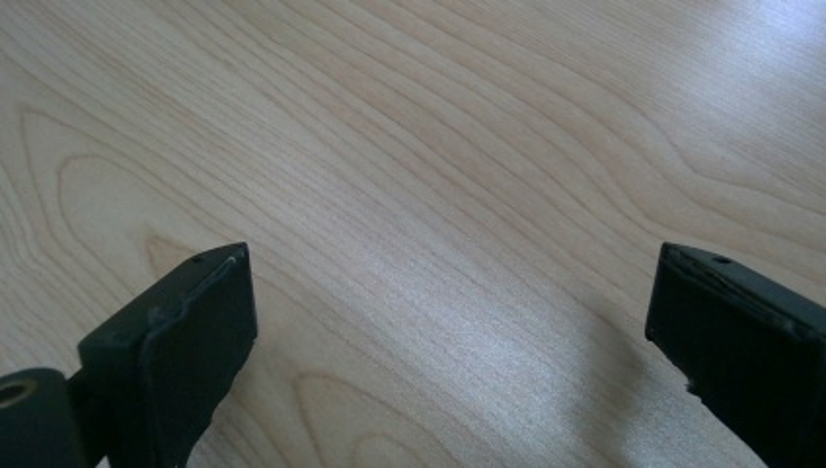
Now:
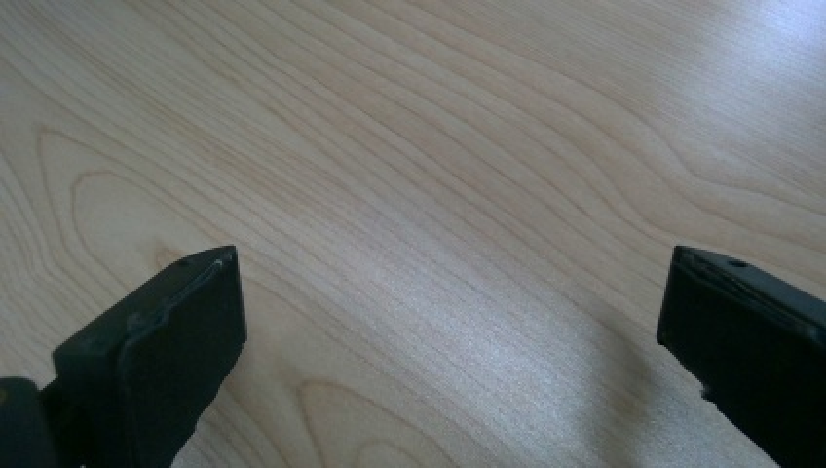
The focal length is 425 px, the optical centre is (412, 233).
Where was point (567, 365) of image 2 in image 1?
[566, 360]
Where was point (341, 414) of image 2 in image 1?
[339, 407]
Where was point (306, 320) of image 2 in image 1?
[303, 312]
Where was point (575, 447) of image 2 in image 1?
[573, 441]
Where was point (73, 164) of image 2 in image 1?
[58, 147]
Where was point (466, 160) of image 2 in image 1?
[466, 152]
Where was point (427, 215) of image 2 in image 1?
[427, 206]
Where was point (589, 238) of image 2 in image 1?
[589, 233]
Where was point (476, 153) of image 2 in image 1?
[476, 144]
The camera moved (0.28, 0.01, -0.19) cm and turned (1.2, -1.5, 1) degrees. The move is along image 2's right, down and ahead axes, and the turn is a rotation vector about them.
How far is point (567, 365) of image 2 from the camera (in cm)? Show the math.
In image 1: (566, 360)
Lens distortion: small
Corrected for the turn = (566, 360) rotated by (-1.2, 1.5, -1) degrees = (582, 368)
Disparity in x = 582 - 567 = 15 px
Pixels from centre = 582 - 412 = 170 px
Depth = (focal length * move right - pixels from centre * move ahead) / disparity = (425 * 0.28 - 170 * (-0.19)) / 15 = (119 - (-32.3)) / 15 = 151.3 / 15 = 10.1 cm
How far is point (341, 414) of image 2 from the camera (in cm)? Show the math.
In image 1: (339, 407)
Lens distortion: small
Corrected for the turn = (339, 407) rotated by (-1.2, 1.5, -1) degrees = (353, 418)
Disparity in x = 353 - 341 = 12 px
Pixels from centre = 353 - 412 = -59 px
Depth = (focal length * move right - pixels from centre * move ahead) / disparity = (425 * 0.28 - (-59) * (-0.19)) / 12 = (119 - 11.21) / 12 = 107.79 / 12 = 9.0 cm
